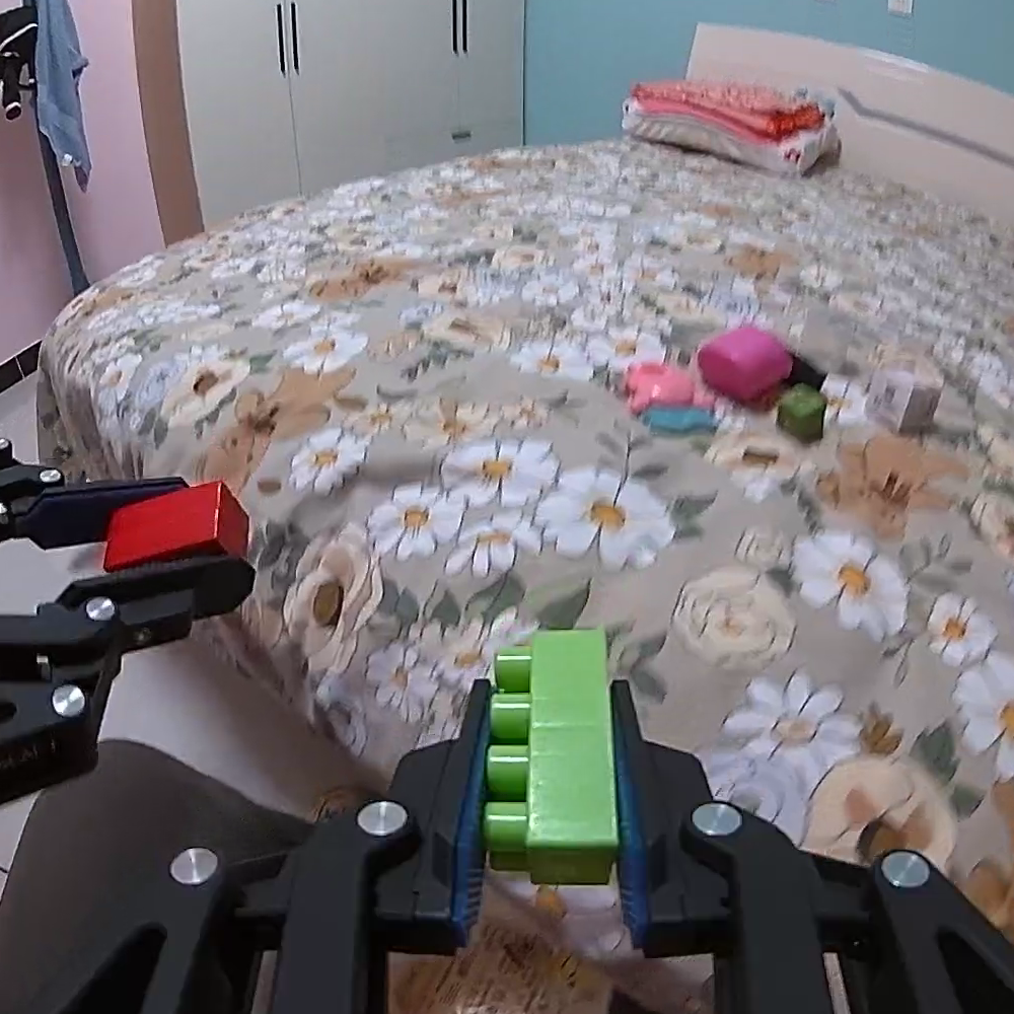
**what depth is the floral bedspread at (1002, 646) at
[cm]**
29.7 centimetres.

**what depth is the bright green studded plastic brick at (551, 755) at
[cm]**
9.6 centimetres.

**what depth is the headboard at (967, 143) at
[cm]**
132.4 centimetres.

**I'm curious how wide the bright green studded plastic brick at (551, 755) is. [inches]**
0.8 inches.

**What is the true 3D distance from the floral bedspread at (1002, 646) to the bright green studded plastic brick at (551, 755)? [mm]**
334 millimetres.

